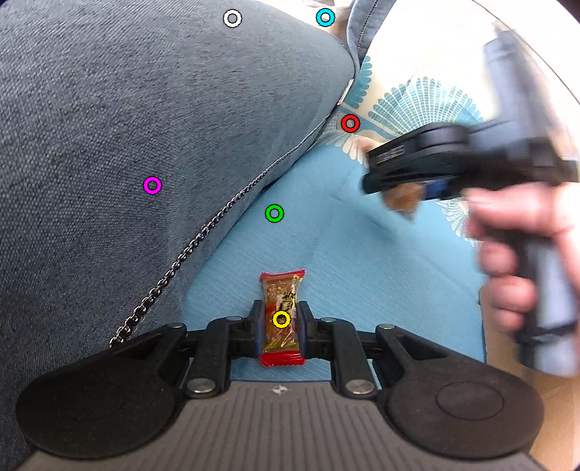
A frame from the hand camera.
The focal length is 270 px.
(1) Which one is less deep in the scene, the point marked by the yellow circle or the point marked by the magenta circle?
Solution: The point marked by the magenta circle.
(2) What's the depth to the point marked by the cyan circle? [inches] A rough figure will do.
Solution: 17 inches.
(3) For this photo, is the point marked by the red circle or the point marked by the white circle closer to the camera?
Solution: The point marked by the white circle.
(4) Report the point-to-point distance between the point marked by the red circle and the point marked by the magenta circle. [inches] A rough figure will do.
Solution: 18 inches.
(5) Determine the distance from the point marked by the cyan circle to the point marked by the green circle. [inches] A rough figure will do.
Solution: 20 inches.
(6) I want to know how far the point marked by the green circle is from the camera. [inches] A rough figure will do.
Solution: 10 inches.
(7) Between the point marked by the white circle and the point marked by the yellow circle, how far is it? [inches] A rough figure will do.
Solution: 6 inches.
